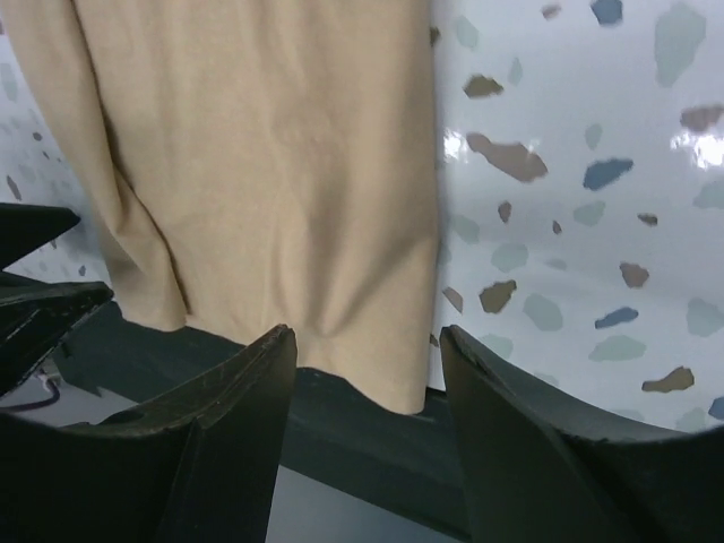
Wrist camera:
Measured at the fingertips, my distance to the beige cloth at pixel (247, 141) is 4.8in.
